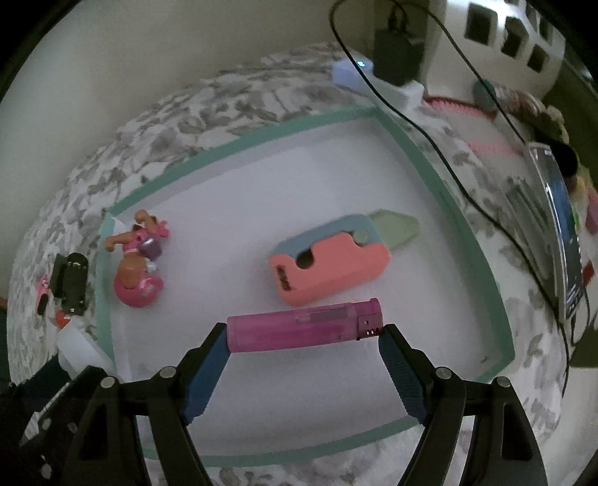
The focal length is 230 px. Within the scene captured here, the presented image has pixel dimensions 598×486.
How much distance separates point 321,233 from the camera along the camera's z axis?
14.4cm

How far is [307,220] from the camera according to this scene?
0.169 meters

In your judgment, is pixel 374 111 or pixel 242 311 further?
pixel 374 111

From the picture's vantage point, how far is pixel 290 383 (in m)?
0.134

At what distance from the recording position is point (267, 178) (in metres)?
0.188

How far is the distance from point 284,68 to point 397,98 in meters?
0.201

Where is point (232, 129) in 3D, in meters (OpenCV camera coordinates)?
(-0.082, -0.156, 0.225)

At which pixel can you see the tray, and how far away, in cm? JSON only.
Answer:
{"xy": [422, 157], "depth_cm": 14.7}

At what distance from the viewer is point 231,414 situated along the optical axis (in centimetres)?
13.0

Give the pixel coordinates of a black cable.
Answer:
[430, 138]

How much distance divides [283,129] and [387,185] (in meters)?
0.101

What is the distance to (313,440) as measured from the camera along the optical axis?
0.118 m

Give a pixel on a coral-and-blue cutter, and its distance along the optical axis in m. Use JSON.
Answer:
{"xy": [329, 262], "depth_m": 0.134}

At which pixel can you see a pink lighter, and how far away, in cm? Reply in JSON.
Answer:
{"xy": [299, 329], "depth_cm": 11.0}

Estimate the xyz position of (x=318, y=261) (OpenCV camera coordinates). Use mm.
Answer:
(9, -1, 135)

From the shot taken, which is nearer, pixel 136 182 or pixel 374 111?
pixel 374 111

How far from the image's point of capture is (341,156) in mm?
187

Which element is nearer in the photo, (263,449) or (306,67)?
(263,449)

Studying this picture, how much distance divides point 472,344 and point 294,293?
13.2 centimetres

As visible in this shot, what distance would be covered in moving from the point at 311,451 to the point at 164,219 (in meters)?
0.223

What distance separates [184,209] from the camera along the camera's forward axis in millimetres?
189
